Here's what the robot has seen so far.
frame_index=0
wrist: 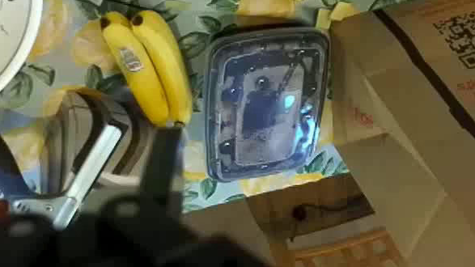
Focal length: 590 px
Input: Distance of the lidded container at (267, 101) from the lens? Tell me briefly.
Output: Around 72.5 cm.
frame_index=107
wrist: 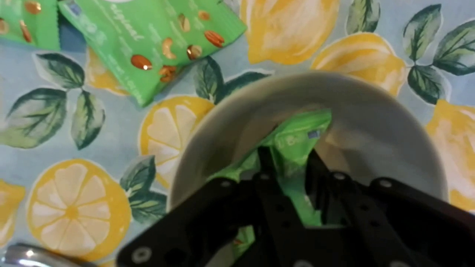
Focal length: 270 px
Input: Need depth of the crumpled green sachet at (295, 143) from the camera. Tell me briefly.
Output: The crumpled green sachet at (295, 143) sits about 15.3 cm away.
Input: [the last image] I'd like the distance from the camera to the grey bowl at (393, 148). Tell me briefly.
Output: 15.7 cm or so.
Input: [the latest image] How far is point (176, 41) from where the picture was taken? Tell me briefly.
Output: Roughly 17.7 cm.
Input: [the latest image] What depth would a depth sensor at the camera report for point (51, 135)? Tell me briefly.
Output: 19.9 cm or so.
